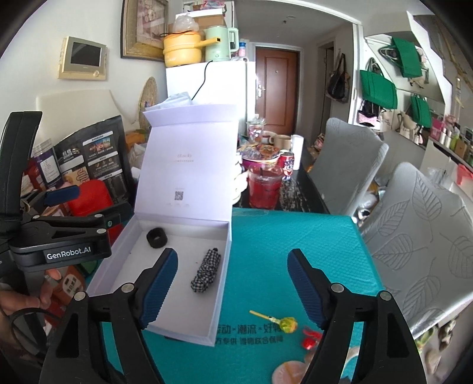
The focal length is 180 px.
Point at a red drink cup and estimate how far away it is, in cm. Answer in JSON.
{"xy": [265, 177], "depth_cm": 40.7}
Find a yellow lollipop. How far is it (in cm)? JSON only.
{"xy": [288, 324], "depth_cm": 21.4}
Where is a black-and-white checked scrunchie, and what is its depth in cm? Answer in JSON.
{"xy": [206, 275], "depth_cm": 28.7}
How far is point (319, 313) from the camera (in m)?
0.065
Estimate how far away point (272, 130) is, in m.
3.726
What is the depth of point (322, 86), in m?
2.273
